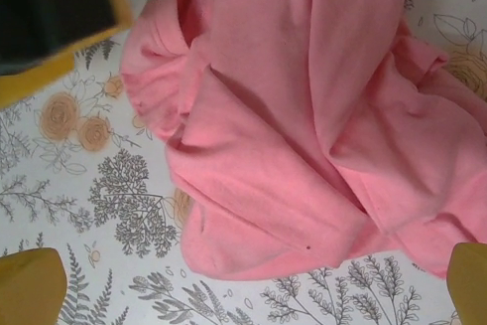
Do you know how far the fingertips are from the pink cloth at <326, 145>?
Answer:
Roughly 3.8 in
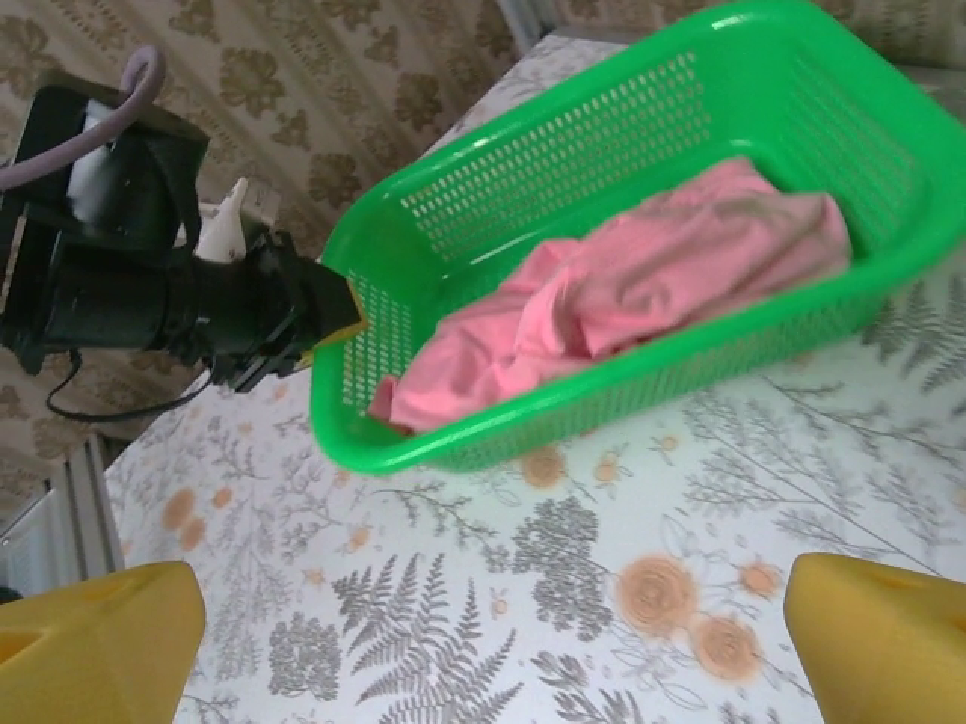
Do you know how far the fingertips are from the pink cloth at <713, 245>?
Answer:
Roughly 11.5 in
